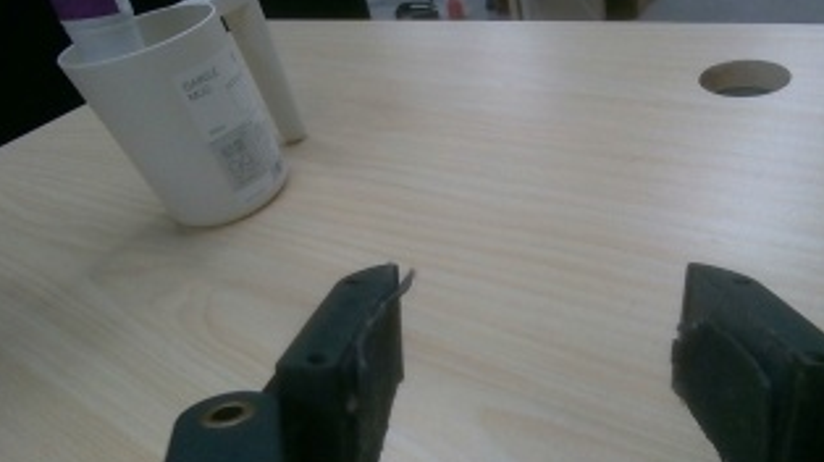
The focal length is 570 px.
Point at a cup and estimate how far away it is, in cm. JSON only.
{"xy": [177, 103], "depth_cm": 26.7}
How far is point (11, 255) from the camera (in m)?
0.33
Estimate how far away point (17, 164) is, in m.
0.44
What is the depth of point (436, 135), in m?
0.35
